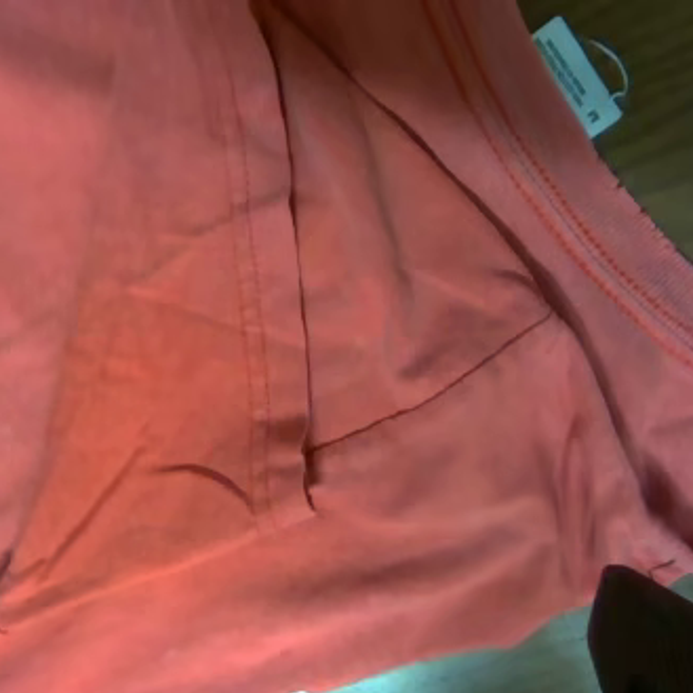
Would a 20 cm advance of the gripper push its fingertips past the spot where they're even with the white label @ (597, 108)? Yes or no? Yes
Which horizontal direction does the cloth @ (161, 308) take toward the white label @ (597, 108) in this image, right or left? Right
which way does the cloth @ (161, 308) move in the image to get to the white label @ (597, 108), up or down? Up
